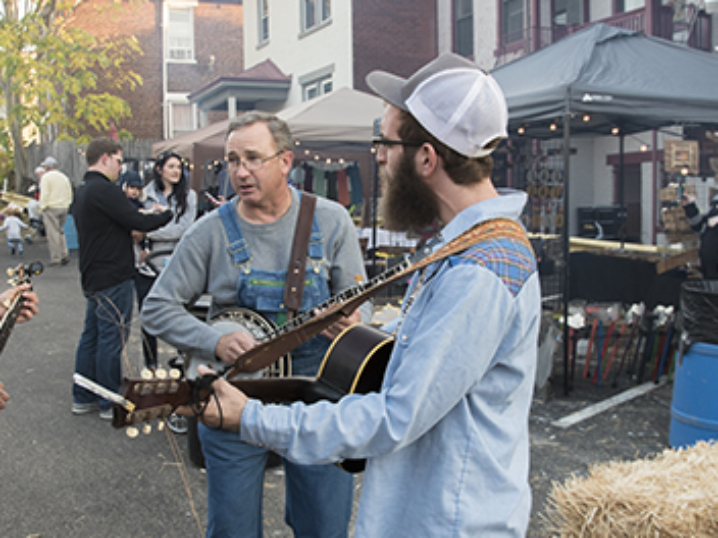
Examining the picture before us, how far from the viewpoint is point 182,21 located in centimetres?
3272

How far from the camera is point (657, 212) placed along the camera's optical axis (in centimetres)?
1565

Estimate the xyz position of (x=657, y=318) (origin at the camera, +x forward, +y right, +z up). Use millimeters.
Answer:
(7461, 2827, -478)

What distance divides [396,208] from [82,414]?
5184mm

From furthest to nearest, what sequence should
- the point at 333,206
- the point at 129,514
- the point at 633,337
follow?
1. the point at 633,337
2. the point at 129,514
3. the point at 333,206

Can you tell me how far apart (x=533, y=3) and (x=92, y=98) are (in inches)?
496

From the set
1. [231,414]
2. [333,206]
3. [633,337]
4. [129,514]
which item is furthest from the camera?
[633,337]

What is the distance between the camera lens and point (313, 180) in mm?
15715

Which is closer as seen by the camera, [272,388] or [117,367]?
[272,388]

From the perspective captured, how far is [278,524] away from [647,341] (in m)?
4.41

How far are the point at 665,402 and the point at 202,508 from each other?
417 cm

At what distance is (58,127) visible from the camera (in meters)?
24.1

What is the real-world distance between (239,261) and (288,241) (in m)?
0.22

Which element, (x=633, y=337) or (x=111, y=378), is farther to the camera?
(x=633, y=337)

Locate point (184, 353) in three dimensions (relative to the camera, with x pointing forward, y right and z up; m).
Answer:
(3.01, -0.68, -0.33)

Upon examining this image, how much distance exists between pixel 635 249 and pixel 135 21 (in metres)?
26.5

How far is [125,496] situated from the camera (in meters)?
4.72

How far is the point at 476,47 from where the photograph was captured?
20.8 m

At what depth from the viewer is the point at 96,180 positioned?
5.92 m

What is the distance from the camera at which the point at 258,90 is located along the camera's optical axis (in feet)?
82.0

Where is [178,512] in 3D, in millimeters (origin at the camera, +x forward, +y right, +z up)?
(4492, -1059, -1430)

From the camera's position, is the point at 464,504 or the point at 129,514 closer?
the point at 464,504

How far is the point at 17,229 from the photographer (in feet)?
57.4
